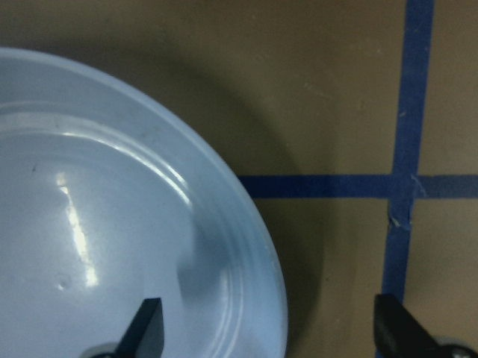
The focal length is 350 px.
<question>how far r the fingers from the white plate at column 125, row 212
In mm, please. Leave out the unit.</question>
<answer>77</answer>
